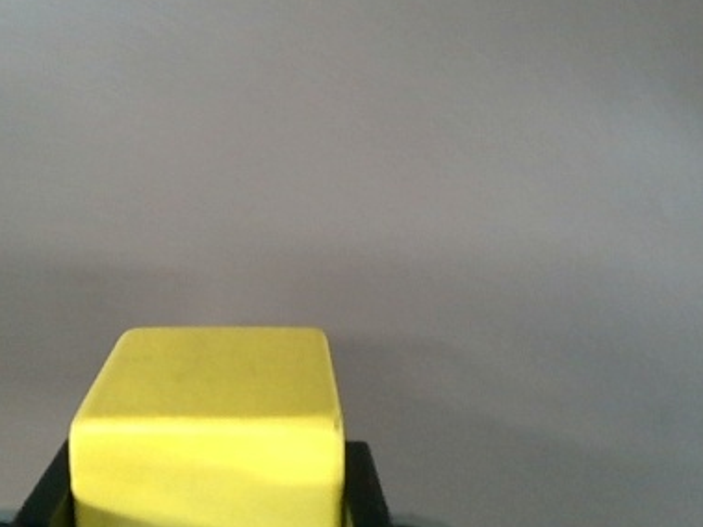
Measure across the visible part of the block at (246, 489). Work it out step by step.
True span ≈ 4.8 cm
Edge pixels: (71, 491), (342, 488)
Span in pixels = √((342 − 71)² + (491 − 488)²) = 271 px
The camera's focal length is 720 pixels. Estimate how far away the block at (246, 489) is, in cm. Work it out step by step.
Distance from the camera = focal length × true span ÷ span in pixels = 720 × 4.8 ÷ 271 = 12.8 cm
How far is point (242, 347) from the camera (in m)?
0.163
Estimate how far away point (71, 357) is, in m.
0.261
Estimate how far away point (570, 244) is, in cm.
24.8
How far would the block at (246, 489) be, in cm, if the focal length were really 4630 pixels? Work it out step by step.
Distance from the camera = focal length × true span ÷ span in pixels = 4630 × 4.8 ÷ 271 = 82.0 cm
